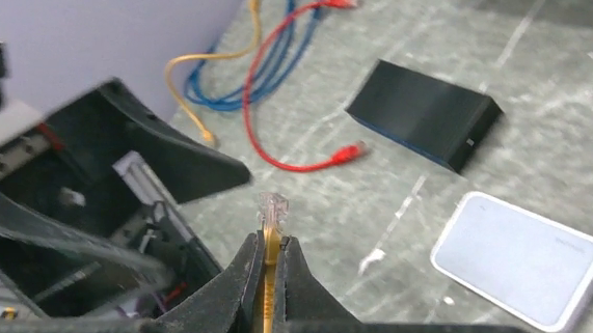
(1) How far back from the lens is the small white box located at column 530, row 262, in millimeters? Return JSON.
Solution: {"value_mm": 309}
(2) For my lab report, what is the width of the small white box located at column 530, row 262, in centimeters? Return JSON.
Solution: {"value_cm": 6.8}
